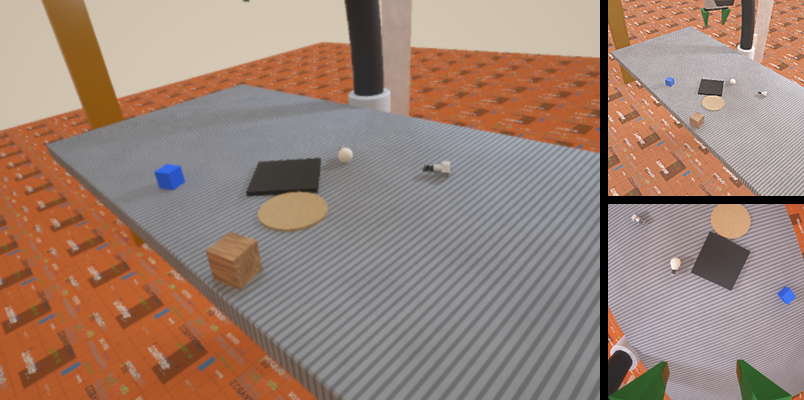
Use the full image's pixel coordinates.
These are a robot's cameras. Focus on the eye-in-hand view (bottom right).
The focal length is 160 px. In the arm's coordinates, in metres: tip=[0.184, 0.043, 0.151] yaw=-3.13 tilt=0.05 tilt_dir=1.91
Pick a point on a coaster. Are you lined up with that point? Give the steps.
Coaster: pixel (730, 220)
Where the gripper would land: (704, 301)
Error right in the picture: about 0.067 m
Error up in the picture: about 0.184 m
Picture right, in the arm's axes = (cos(yaw), sin(yaw)) = (cos(-3.13), sin(-3.13)) = (-1.000, -0.012)
Picture up, in the arm's axes = (-sin(yaw), cos(yaw)) = (0.012, -1.000)
Move = error right * picture right + error up * picture up = 0.067 * (-1.000, -0.012) + 0.184 * (0.012, -1.000) = (-0.065, -0.185) m
Goal = tip + move = (0.184, 0.043) + (-0.065, -0.185) = (0.119, -0.142) m
Distance to move = sqrt((-0.065)^2 + (-0.185)^2) = 0.196 m
Lined up (within 0.02 m)? 0.196 >= 0.02, so no
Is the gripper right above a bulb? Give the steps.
Bulb: pixel (675, 265)
Where the gripper would land: (704, 301)
Error right in the picture: about -0.057 m
Error up in the picture: about 0.088 m
Picture right, in the arm's axes = (cos(yaw), sin(yaw)) = (cos(-3.13), sin(-3.13)) = (-1.000, -0.012)
Picture up, in the arm's axes = (-sin(yaw), cos(yaw)) = (0.012, -1.000)
Move = error right * picture right + error up * picture up = -0.057 * (-1.000, -0.012) + 0.088 * (0.012, -1.000) = (0.058, -0.087) m
Goal = tip + move = (0.184, 0.043) + (0.058, -0.087) = (0.242, -0.044) m
Distance to move = sqrt(0.058^2 + (-0.087)^2) = 0.105 m
Lined up (within 0.02 m)? 0.105 >= 0.02, so no
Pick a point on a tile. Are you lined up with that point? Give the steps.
Tile: pixel (720, 261)
Where the gripper would land: (704, 301)
Error right in the picture: about 0.040 m
Error up in the picture: about 0.091 m
Picture right, in the arm's axes = (cos(yaw), sin(yaw)) = (cos(-3.13), sin(-3.13)) = (-1.000, -0.012)
Picture up, in the arm's axes = (-sin(yaw), cos(yaw)) = (0.012, -1.000)
Move = error right * picture right + error up * picture up = 0.040 * (-1.000, -0.012) + 0.091 * (0.012, -1.000) = (-0.039, -0.091) m
Goal = tip + move = (0.184, 0.043) + (-0.039, -0.091) = (0.145, -0.048) m
Distance to move = sqrt((-0.039)^2 + (-0.091)^2) = 0.099 m
Lined up (within 0.02 m)? 0.099 >= 0.02, so no
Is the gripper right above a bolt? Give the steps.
Bolt: pixel (638, 219)
Where the gripper would land: (704, 301)
Error right in the picture: about -0.142 m
Error up in the picture: about 0.203 m
Picture right, in the arm's axes = (cos(yaw), sin(yaw)) = (cos(-3.13), sin(-3.13)) = (-1.000, -0.012)
Picture up, in the arm's axes = (-sin(yaw), cos(yaw)) = (0.012, -1.000)
Move = error right * picture right + error up * picture up = -0.142 * (-1.000, -0.012) + 0.203 * (0.012, -1.000) = (0.144, -0.201) m
Goal = tip + move = (0.184, 0.043) + (0.144, -0.201) = (0.328, -0.158) m
Distance to move = sqrt(0.144^2 + (-0.201)^2) = 0.247 m
Lined up (within 0.02 m)? 0.247 >= 0.02, so no
